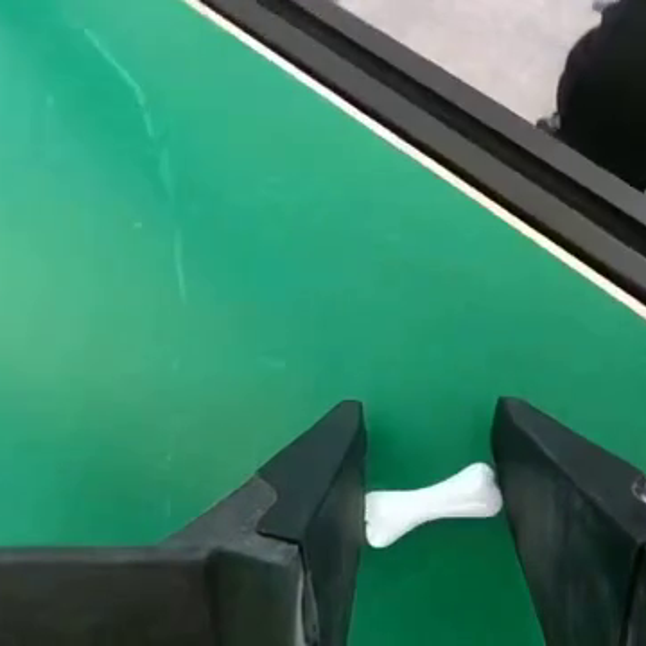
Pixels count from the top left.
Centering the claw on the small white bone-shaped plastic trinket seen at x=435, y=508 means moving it 0.0 centimeters to the right and 0.9 centimeters down.
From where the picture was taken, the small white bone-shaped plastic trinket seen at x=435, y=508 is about 10.2 centimeters away.
